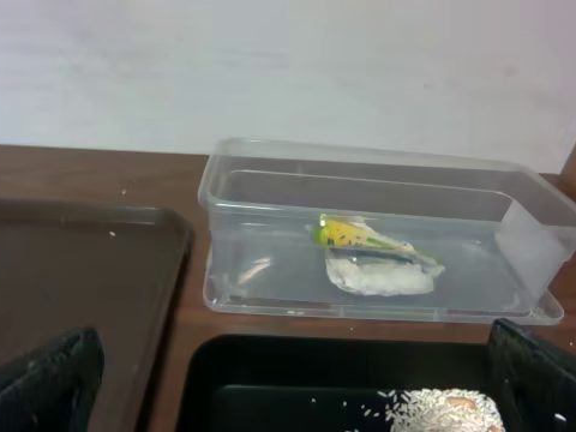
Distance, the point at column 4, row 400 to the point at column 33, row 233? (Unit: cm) Straight line: 39.6 cm.
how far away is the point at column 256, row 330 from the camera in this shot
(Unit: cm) I'd estimate 31.4 cm.
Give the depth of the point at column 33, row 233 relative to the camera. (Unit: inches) I'd estimate 15.5 in.
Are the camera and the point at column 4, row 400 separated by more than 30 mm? yes
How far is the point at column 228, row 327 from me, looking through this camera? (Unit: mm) It's about 315 mm away.
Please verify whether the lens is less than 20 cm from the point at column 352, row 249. no
